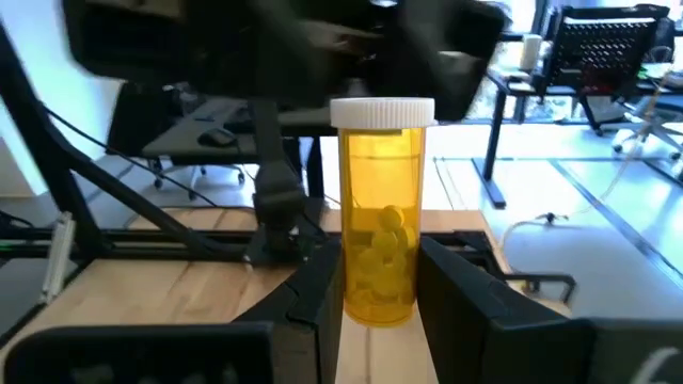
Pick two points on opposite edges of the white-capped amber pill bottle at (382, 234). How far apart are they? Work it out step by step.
Actual size ≈ 6.0 cm
Edge pixels: (382, 97), (382, 325)
Apparent size = 325 - 97 = 228 px
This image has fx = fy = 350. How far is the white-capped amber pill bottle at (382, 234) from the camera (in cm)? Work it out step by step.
Distance from the camera = focal length * actual size / apparent size = 350 * 6.0 / 228 = 9.2 cm
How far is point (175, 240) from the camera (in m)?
0.674
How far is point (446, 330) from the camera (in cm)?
7.5
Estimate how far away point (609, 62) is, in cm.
193.2
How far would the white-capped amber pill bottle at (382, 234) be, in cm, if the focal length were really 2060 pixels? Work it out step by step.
Distance from the camera = focal length * actual size / apparent size = 2060 * 6.0 / 228 = 54.2 cm
